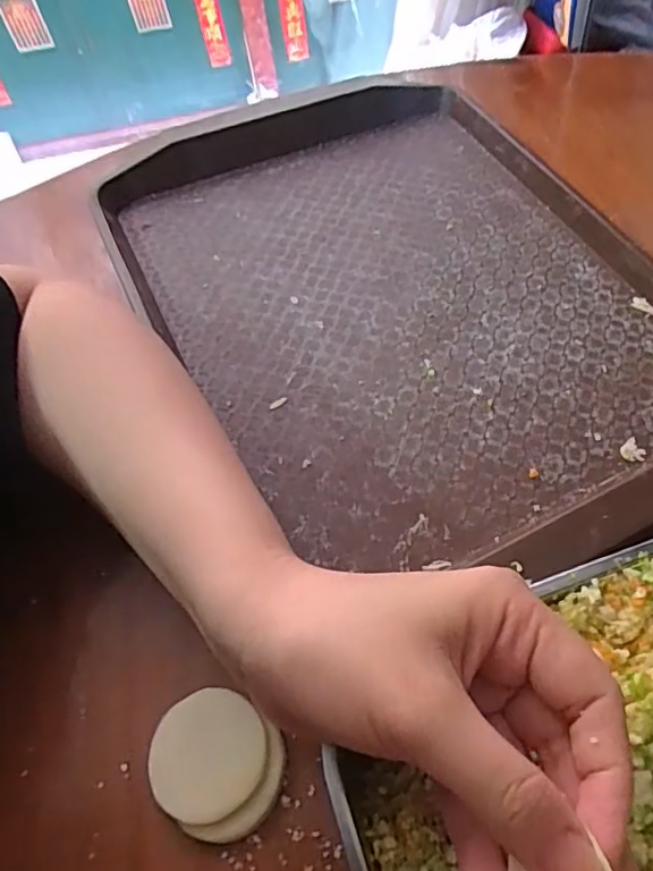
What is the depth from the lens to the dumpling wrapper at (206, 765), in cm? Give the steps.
Edges: (206, 687), (206, 824)
Real size across the view: about 5.6 cm
Size in the image = 824 - 687 = 137 px
Focal length: about 640 px
Depth = focal length * real size / size in the image = 640 * 5.6 / 137 = 26.2 cm
